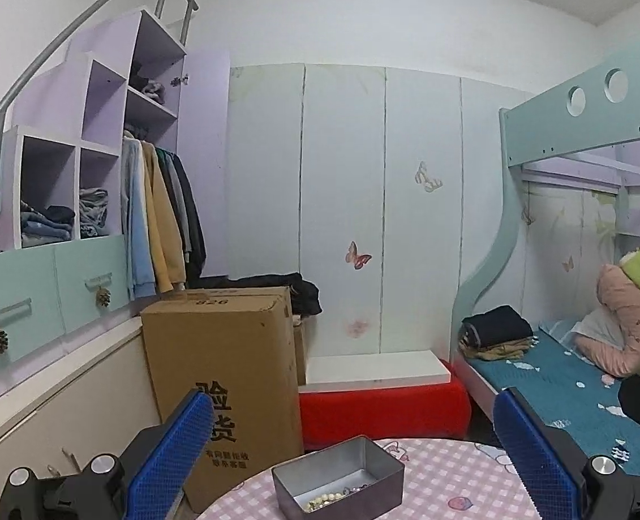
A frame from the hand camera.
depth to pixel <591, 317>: 1.321 m
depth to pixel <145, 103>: 1.223 m
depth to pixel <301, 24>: 1.562 m
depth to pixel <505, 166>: 1.602 m
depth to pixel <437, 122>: 1.608 m
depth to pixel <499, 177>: 1.625 m
